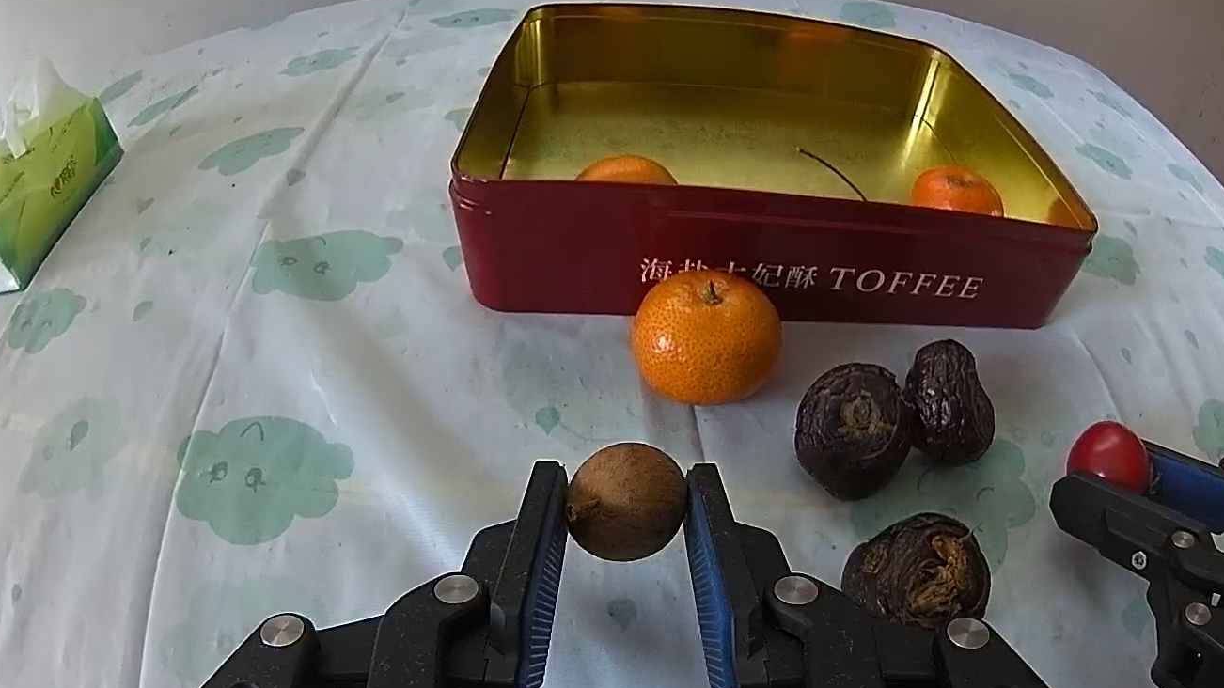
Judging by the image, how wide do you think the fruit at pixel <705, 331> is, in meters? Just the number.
0.042
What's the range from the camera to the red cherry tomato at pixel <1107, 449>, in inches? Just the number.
4.7
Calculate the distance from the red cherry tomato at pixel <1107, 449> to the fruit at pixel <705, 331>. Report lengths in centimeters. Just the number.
12.5
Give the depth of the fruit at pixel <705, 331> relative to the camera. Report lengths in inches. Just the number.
5.9
